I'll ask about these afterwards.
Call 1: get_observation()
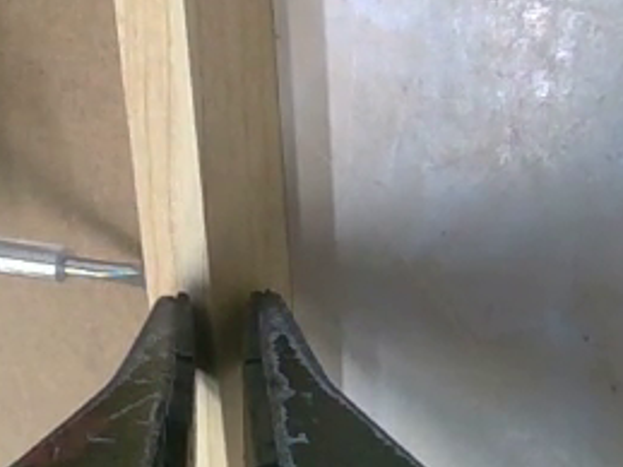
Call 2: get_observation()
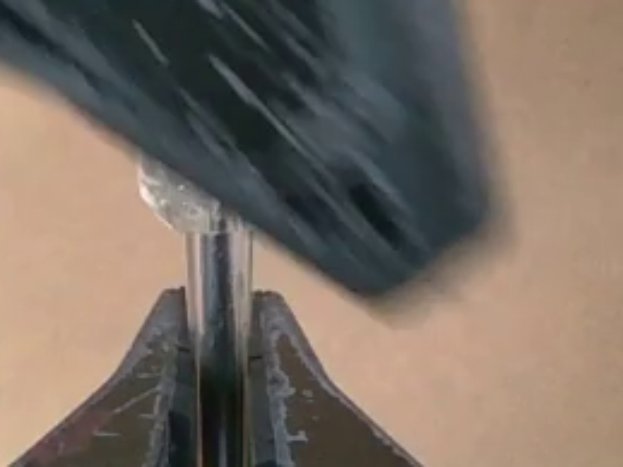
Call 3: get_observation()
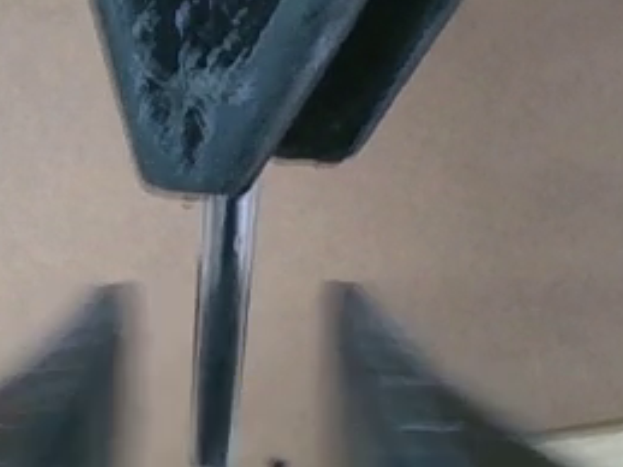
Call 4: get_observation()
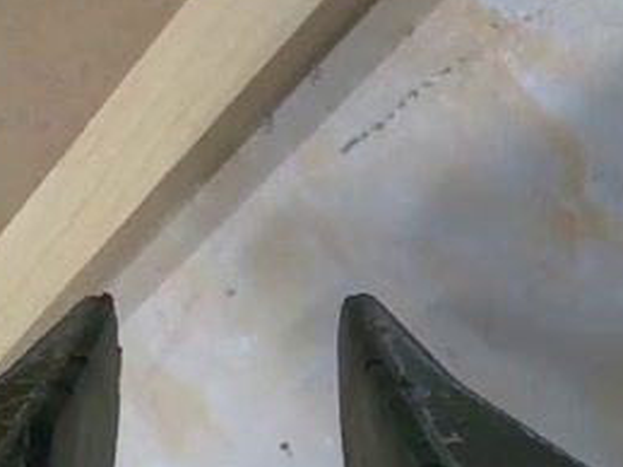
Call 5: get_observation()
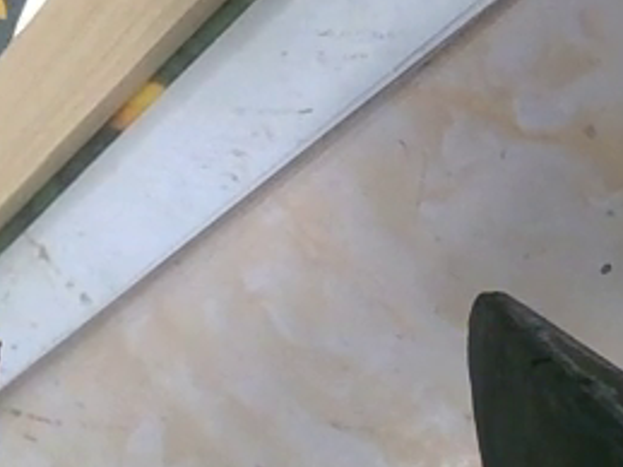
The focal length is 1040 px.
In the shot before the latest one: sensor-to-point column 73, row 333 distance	4.8 in.
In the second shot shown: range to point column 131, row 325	12.8 in.
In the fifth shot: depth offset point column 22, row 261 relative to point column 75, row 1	2.5 in.
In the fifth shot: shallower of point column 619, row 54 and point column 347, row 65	Point column 619, row 54.
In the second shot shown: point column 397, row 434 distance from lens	11.8 in.
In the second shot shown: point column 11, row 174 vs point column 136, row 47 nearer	Point column 136, row 47.
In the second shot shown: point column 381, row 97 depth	2.3 in.
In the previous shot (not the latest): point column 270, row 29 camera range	5.5 in.
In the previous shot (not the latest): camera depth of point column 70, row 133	6.8 in.
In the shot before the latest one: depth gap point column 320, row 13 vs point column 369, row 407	1.1 in.
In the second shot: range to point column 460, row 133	2.5 in.
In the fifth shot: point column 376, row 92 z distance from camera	7.2 in.
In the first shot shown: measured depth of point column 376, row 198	5.4 in.
